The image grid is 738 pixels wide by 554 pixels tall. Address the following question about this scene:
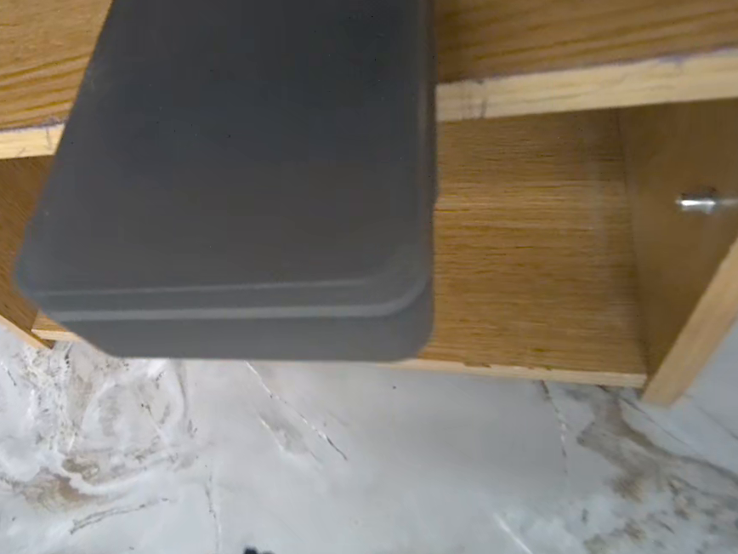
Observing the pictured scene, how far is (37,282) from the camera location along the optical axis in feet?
0.29

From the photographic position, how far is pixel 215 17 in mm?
111

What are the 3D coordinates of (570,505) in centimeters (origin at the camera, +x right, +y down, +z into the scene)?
(7.3, 8.1, 24.5)

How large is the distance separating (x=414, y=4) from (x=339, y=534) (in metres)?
0.21

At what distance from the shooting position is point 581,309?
25.8 cm

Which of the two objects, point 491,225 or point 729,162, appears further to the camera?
point 491,225

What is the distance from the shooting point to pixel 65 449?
0.931 ft

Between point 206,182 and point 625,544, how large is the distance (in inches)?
8.39

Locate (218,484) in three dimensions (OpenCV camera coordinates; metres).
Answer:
(-0.072, 0.092, 0.265)

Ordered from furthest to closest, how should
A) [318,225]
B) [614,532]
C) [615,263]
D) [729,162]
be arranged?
[615,263] → [614,532] → [729,162] → [318,225]

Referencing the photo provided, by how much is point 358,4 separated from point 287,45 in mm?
14

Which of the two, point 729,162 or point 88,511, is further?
point 88,511

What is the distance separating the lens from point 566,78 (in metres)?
0.12

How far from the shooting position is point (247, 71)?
0.339 feet

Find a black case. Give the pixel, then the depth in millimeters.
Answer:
[252, 88], 101 millimeters

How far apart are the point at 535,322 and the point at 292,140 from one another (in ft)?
0.61

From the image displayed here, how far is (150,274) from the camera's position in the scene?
8.5cm

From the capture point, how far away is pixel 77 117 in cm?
10.5
